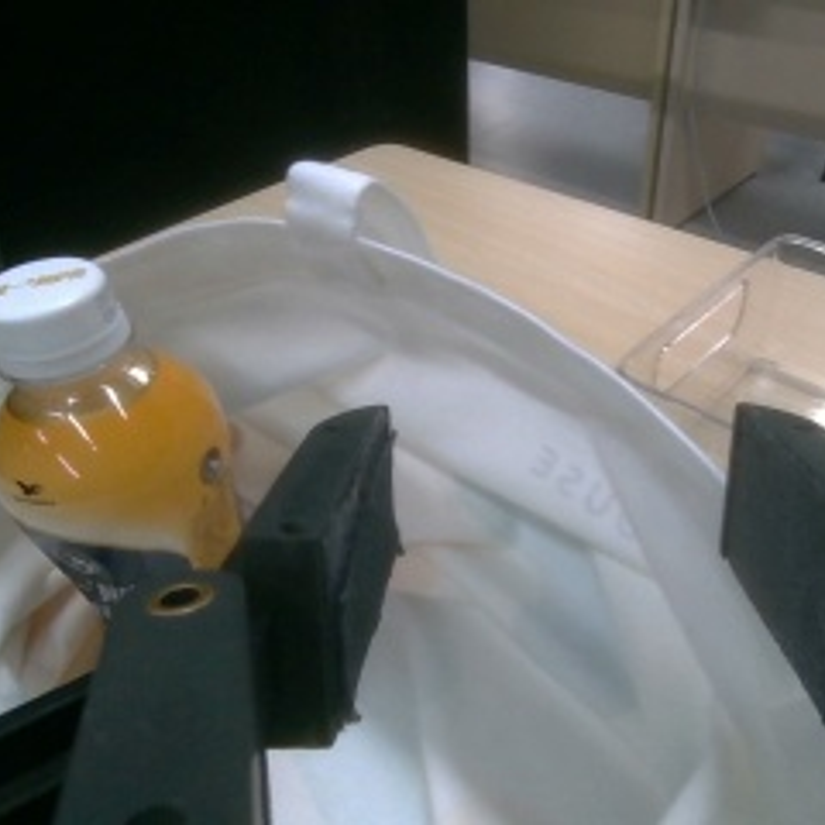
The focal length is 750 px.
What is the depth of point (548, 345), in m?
0.17
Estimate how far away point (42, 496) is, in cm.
18.2
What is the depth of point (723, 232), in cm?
181.6
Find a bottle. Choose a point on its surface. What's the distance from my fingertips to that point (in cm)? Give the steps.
Where the fingertips would meet: pixel (553, 457), depth ≈ 11.2 cm
Bottle: pixel (97, 434), depth ≈ 18.3 cm
Ahead = object depth - fingertip depth = 18.3 - 11.2 = 7.1 cm
Right of the fingertips ≈ -10.6 cm
Down from the fingertips ≈ -0.1 cm
Total distance = √(ahead² + right² + down²) = √(7.1² + (-10.6)² + (-0.1)²) = 12.8 cm
